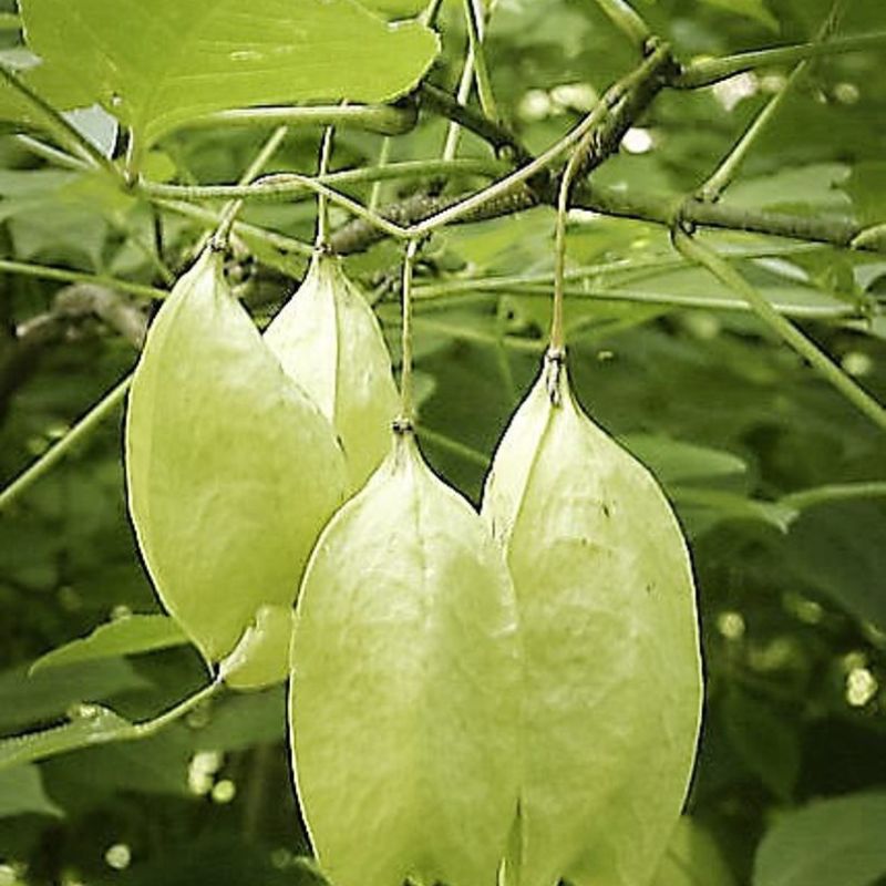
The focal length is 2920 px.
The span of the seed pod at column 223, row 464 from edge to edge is 0.023 metres.
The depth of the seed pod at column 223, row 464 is 0.319 metres.
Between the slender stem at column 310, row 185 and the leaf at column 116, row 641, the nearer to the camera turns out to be the slender stem.
